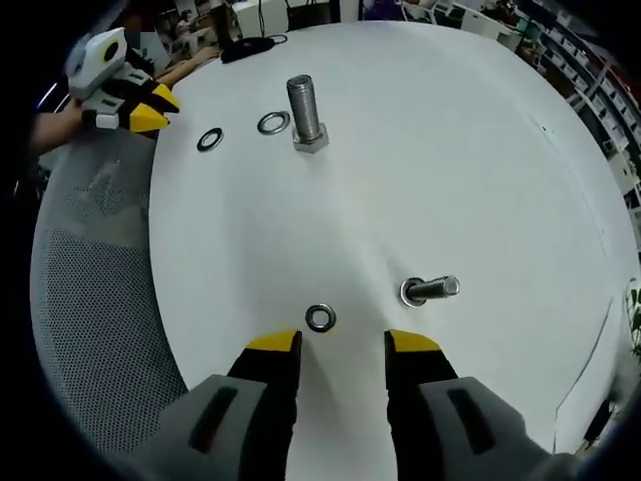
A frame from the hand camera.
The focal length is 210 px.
Q1. Find the distance between the small silver threaded stud near (430,291) and the camera.
A1. 96mm

Q2. Depth to the spot at (487,243), please.
A2. 145mm

Q3. Depth of the small silver metal washer near (319,318) from the viewer?
A3. 136mm

Q4. I want the one farther from the camera, the spot at (411,250) or the spot at (221,178).
A4. the spot at (221,178)

Q5. The spot at (328,393) vs the spot at (233,212): is the first one nearer the camera? Write 1 for yes and 0 for no.
A5. 1

